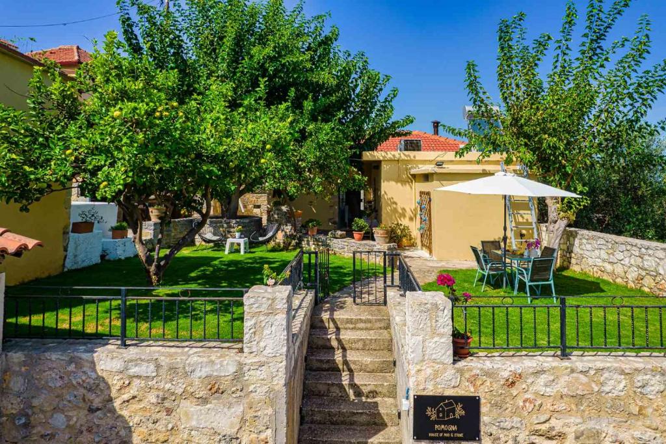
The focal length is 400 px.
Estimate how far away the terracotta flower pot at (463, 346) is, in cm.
518.4
